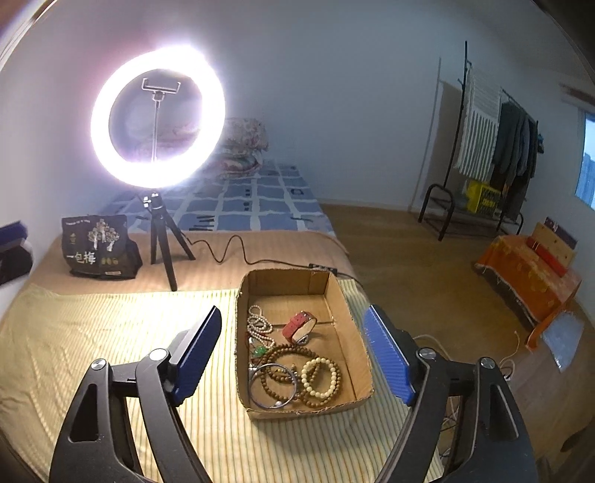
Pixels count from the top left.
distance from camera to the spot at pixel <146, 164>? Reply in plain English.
The z-distance from the camera to the spot at pixel <146, 164> is 0.342 m.
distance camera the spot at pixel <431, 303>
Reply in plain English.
The camera is separated from the spot at pixel <431, 303> by 0.928 m.
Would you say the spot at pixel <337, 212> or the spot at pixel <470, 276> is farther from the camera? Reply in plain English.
Between the spot at pixel <470, 276> and the spot at pixel <337, 212>, the one that lies farther from the camera is the spot at pixel <337, 212>.
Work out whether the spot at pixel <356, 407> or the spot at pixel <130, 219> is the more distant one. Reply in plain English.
Of the spot at pixel <356, 407> and the spot at pixel <130, 219>, the one sitting further away is the spot at pixel <130, 219>.
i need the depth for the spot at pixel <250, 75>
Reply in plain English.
From the viewpoint of this photo, the spot at pixel <250, 75> is 1.240 m away.
